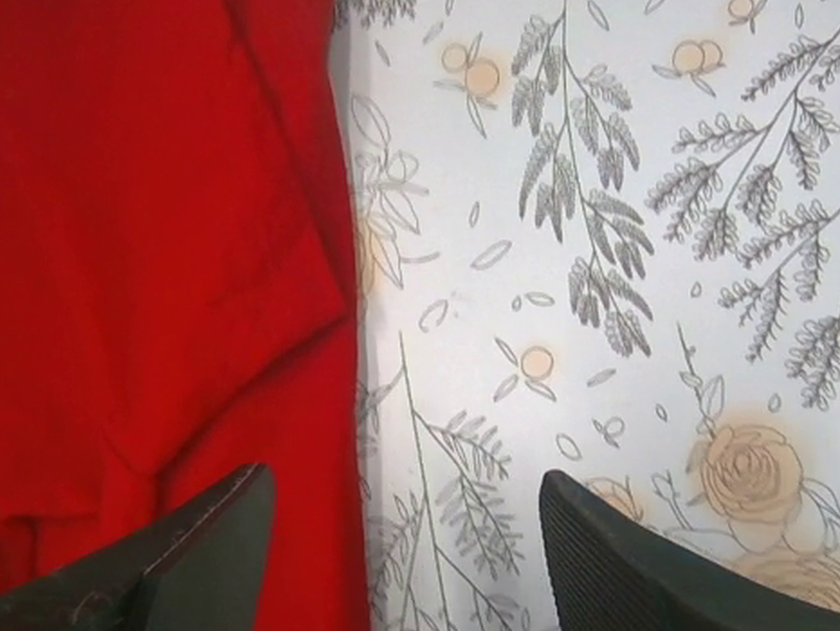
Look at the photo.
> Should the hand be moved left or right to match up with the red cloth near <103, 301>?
Left
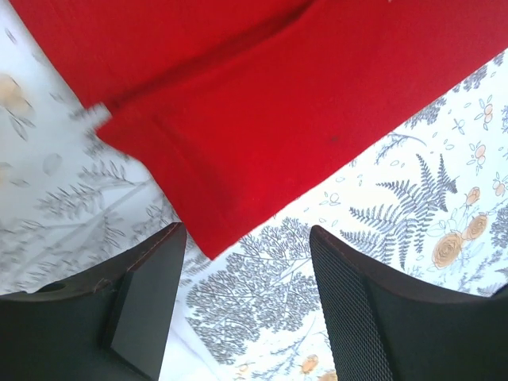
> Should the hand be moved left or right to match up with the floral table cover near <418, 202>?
Right
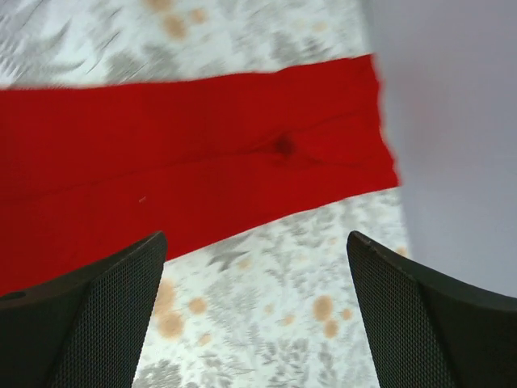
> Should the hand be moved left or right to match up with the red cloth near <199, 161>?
Left
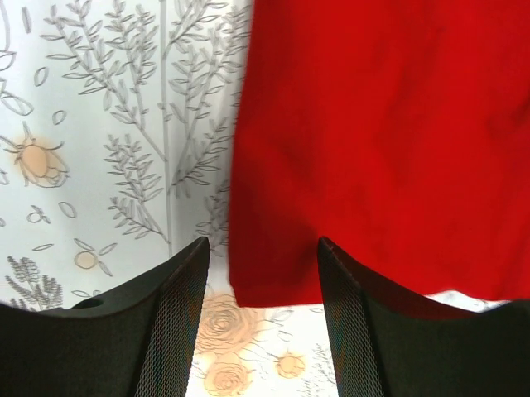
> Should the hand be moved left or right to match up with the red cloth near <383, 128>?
Right
